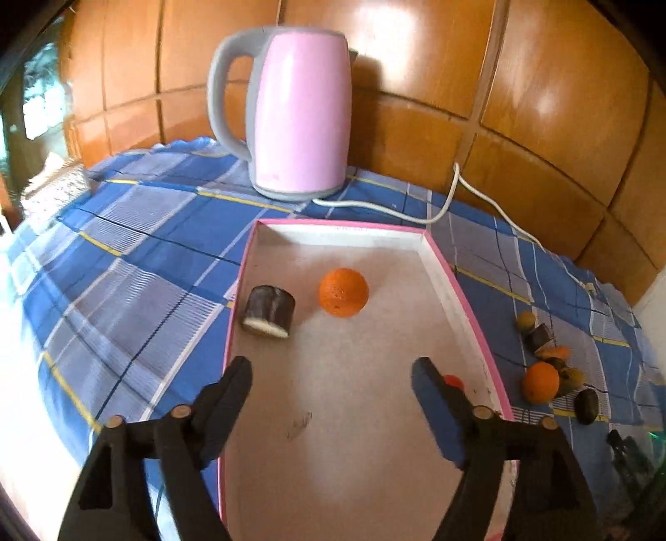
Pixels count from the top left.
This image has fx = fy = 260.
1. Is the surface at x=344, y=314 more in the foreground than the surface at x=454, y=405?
No
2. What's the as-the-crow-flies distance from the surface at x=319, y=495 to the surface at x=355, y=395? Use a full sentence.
The direct distance between the surface at x=319, y=495 and the surface at x=355, y=395 works out to 73 millimetres.
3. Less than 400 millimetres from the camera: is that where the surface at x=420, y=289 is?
Yes
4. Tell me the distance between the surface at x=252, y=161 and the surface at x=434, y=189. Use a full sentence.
The Euclidean distance from the surface at x=252, y=161 to the surface at x=434, y=189 measures 331 millimetres.
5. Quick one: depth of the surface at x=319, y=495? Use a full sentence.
The surface at x=319, y=495 has a depth from the camera of 116 millimetres.
